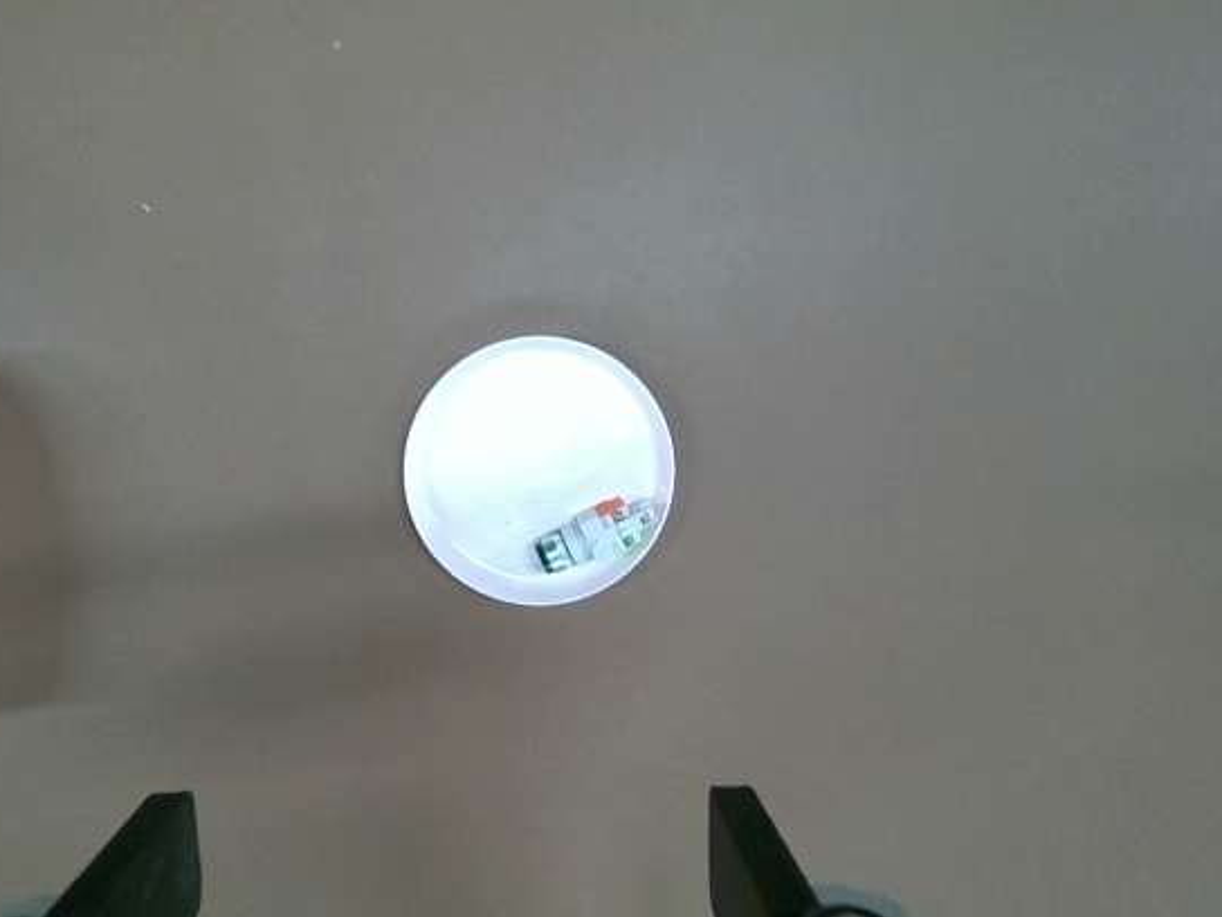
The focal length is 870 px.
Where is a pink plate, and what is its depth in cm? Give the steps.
Location: (506, 452)
Opposite edges: (403, 471), (675, 471)
Size in pixels = 675 - 403 = 272 px
Physical size ≈ 18.6 cm
Depth = focal length * physical size / size in pixels = 870 * 18.6 / 272 = 59.5 cm
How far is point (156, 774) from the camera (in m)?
0.64
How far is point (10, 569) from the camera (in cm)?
62.1
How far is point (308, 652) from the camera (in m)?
0.63
